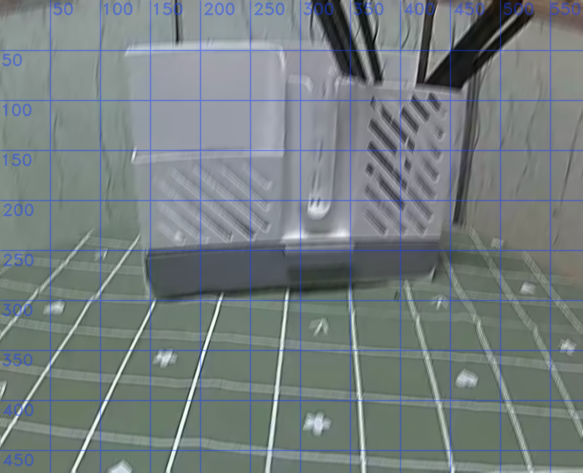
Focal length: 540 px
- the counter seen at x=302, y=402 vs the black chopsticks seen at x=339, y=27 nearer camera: The counter
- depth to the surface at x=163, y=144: 37.8 centimeters
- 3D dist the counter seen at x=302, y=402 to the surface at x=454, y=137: 23.5 centimeters
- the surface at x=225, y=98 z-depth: 37.2 centimeters
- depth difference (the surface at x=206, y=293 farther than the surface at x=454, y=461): 14.3 centimeters
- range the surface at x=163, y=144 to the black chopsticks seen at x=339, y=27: 14.8 centimeters
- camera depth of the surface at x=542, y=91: 78.3 centimeters
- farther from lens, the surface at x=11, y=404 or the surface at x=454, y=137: The surface at x=454, y=137
